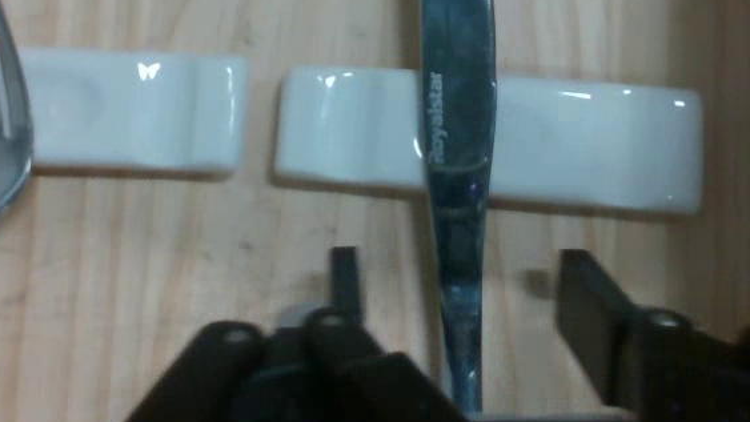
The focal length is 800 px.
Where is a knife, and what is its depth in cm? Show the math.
Pixel: (458, 23)
Endpoints: (423, 134), (494, 132)
Span in the image = sqrt((494 - 423)^2 + (134 - 132)^2) = 71 px
Actual span: about 1.8 cm
Depth = focal length * actual span / span in the image = 800 * 1.8 / 71 = 20.3 cm
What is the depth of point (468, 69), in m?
0.212
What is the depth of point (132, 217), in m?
0.224
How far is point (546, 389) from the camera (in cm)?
21.1
